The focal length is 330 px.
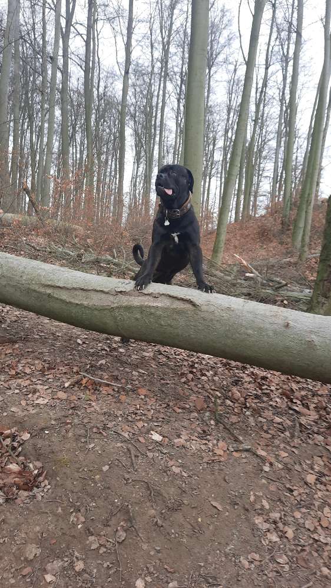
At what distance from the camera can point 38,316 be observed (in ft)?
15.7

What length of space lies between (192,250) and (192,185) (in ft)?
2.52

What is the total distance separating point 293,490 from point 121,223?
9539 millimetres

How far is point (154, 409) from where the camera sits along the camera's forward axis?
3.05 meters

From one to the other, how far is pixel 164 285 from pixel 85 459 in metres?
1.58

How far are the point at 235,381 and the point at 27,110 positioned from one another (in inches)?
888

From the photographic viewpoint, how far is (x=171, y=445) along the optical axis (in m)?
2.67

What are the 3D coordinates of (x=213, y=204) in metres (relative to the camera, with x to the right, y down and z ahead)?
(3.88, -7.24, 26.97)

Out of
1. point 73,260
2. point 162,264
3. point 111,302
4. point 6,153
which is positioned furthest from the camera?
point 6,153

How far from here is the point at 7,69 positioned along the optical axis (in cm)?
1076

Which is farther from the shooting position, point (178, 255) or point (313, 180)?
point (313, 180)

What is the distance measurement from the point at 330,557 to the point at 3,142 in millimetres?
12006

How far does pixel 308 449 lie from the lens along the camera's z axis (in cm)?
281

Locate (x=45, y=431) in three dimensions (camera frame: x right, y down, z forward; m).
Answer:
(-0.94, 1.08, 2.61)

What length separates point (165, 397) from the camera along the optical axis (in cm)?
325

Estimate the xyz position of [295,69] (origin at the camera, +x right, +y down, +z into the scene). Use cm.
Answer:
(510, -884, 1310)

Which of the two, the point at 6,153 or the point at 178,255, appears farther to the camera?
the point at 6,153

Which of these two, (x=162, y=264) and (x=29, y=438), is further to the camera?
(x=162, y=264)

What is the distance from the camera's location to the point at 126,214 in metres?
12.0

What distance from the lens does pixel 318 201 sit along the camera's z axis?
19.4m

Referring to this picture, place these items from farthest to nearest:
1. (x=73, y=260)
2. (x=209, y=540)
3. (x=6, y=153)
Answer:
(x=6, y=153) → (x=73, y=260) → (x=209, y=540)

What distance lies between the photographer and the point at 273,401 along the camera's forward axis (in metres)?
3.39

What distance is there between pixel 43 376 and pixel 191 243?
198 centimetres
